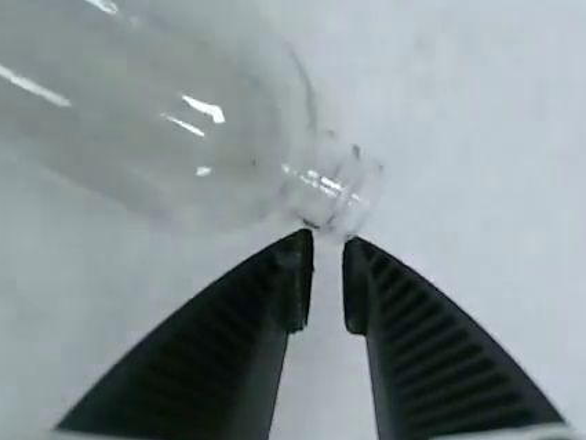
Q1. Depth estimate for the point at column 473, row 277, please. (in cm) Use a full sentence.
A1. From the lens, the point at column 473, row 277 is about 15.4 cm away.

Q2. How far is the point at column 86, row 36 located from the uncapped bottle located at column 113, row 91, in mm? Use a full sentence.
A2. Taking depth into account, the point at column 86, row 36 and the uncapped bottle located at column 113, row 91 are 13 mm apart.

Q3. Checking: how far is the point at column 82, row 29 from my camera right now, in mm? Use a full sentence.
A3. The camera sees the point at column 82, row 29 at a depth of 141 mm.

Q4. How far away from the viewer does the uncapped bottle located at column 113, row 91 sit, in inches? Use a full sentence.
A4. The uncapped bottle located at column 113, row 91 sits 5.7 in from the camera.

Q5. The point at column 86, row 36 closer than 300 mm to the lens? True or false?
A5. True

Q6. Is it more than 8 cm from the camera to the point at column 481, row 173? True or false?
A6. True

